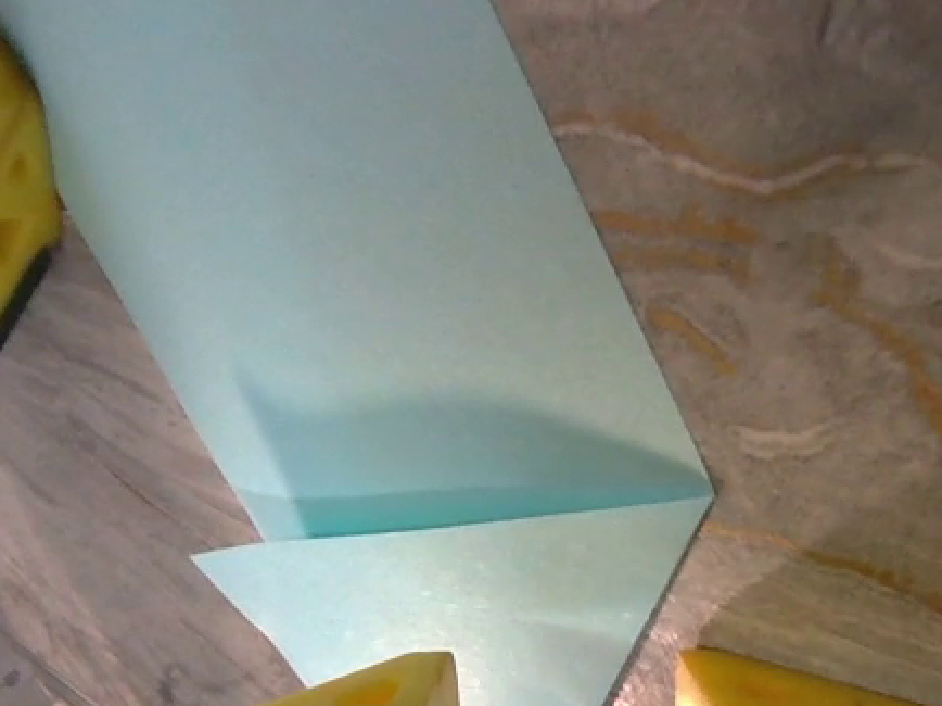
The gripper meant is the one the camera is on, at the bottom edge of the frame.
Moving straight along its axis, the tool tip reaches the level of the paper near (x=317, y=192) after 20 mm.
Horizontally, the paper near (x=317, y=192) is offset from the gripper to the left.
